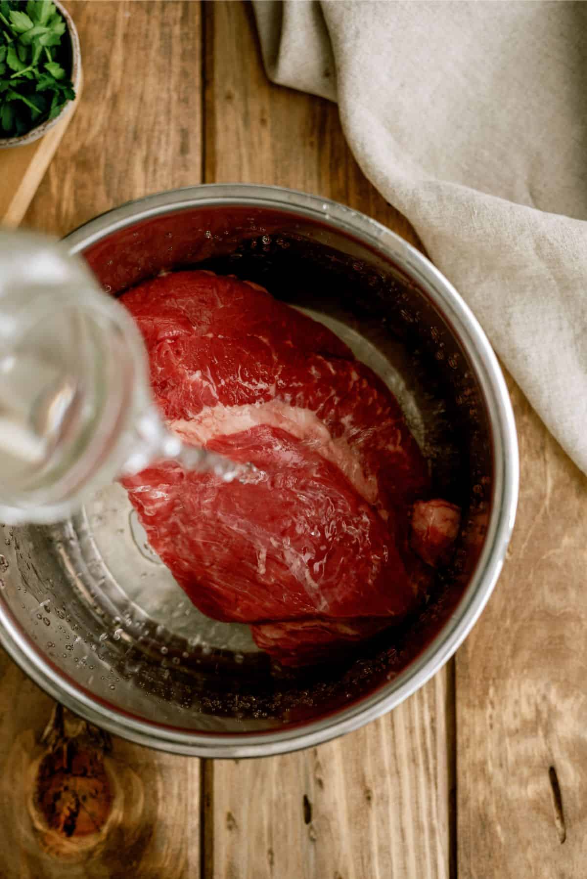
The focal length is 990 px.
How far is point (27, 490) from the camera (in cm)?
35.4
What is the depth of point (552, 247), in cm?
44.5
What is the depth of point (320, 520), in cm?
44.8
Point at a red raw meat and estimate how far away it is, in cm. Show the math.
Pixel: (304, 459)
Opposite edges: (182, 272), (364, 635)
Apparent size = sqrt((364 - 182)^2 + (635 - 272)^2) = 406 px
Physical size ≈ 18.5 cm
Depth = focal length * physical size / apparent size = 990 * 18.5 / 406 = 45.1 cm
